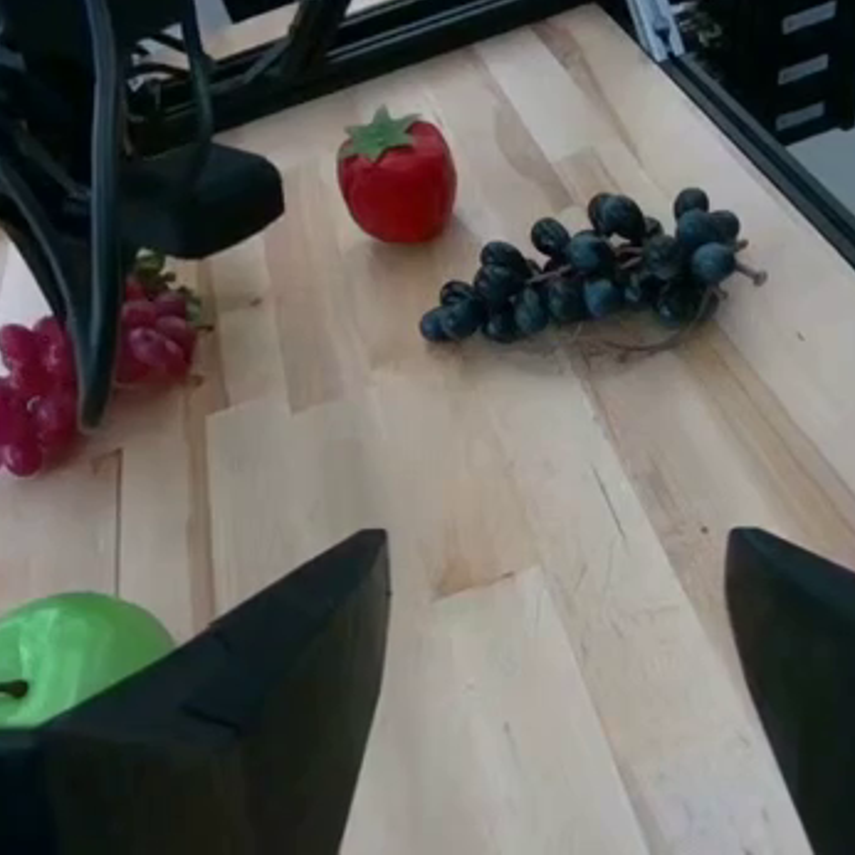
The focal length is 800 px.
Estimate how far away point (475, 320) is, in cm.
38.4
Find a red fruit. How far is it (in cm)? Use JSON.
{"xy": [396, 164], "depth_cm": 41.1}
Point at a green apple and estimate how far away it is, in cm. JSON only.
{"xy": [72, 641], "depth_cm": 25.4}
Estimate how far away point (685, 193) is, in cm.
38.2
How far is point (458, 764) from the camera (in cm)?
27.0
